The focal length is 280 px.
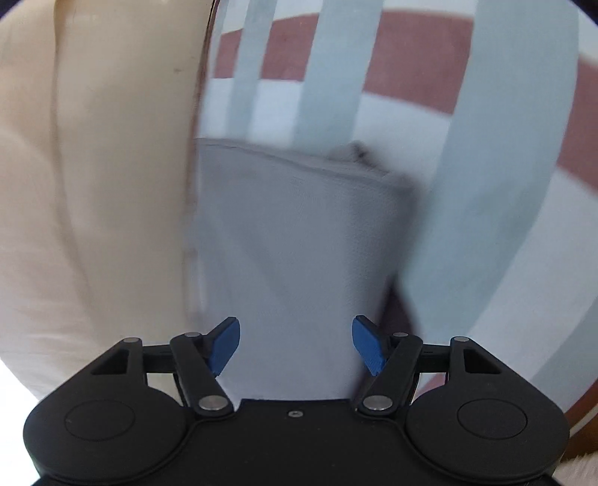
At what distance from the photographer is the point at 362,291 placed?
0.158m

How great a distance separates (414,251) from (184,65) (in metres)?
0.415

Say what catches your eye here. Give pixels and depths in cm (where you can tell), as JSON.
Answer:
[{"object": "grey garment", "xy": [299, 231]}, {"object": "bed cover", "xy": [411, 112], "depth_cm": 11.8}]

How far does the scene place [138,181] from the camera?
1.269 feet

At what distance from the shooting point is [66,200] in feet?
1.044

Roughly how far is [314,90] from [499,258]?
15.3cm

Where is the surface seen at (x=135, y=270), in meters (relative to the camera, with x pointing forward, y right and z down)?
(0.460, -0.298, 0.021)

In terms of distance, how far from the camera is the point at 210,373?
2.74 inches

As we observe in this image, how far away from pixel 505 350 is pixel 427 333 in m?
0.047

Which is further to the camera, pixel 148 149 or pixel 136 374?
pixel 148 149

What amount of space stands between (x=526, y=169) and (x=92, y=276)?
56.8 centimetres

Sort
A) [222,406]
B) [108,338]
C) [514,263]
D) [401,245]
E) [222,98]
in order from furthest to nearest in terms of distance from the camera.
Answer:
1. [108,338]
2. [222,98]
3. [401,245]
4. [514,263]
5. [222,406]

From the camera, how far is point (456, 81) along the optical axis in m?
0.095

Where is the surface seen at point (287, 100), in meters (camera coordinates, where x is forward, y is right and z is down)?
(0.187, -0.006, -0.119)

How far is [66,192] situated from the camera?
1.025ft

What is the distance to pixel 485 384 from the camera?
55mm

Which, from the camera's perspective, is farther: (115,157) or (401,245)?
(115,157)

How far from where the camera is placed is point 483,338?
0.112 meters
